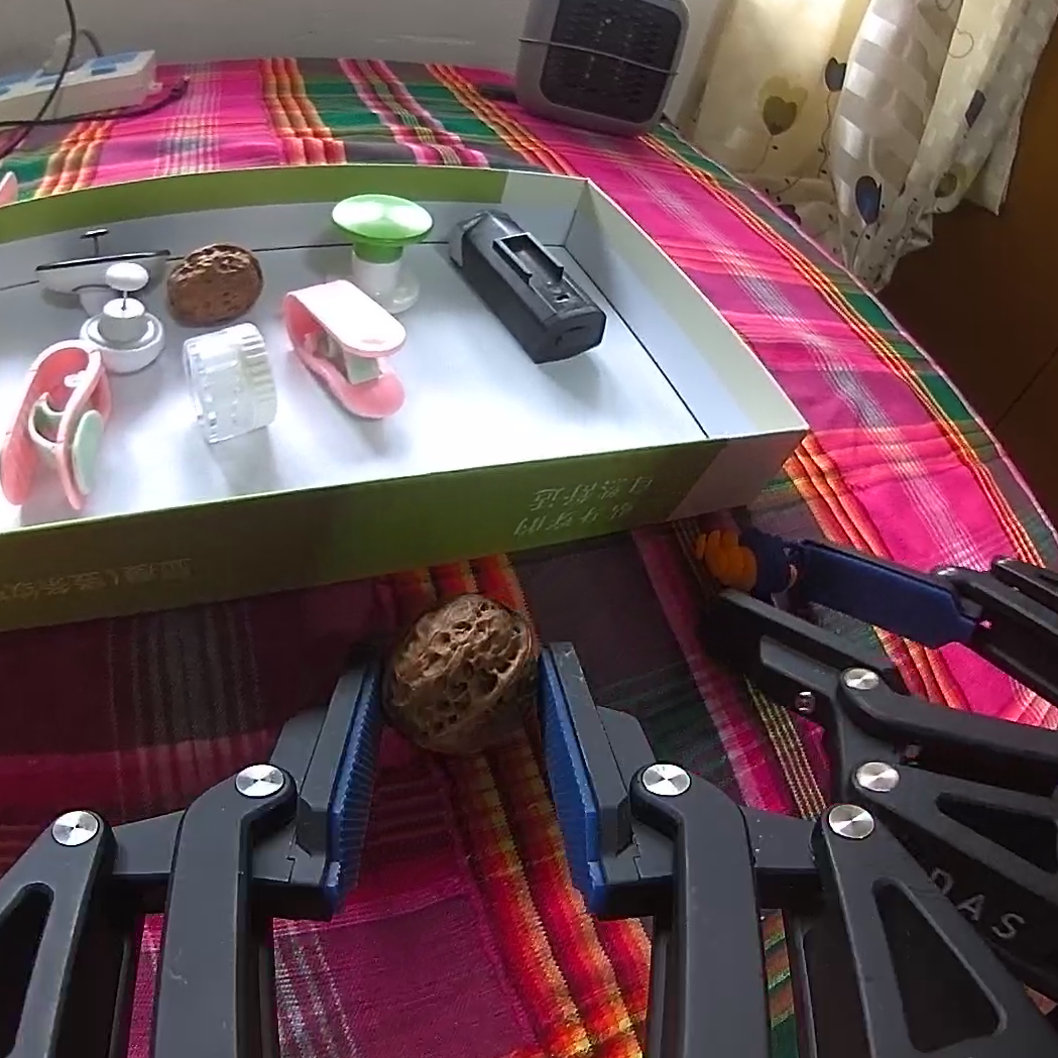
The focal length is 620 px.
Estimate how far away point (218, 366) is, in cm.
13.6
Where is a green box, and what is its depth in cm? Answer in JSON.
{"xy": [277, 555], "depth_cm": 11.9}
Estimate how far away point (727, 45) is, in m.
0.530
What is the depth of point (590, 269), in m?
0.238
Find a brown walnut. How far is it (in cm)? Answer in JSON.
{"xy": [460, 690], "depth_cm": 10.6}
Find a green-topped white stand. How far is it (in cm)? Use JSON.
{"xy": [381, 234], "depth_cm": 17.5}
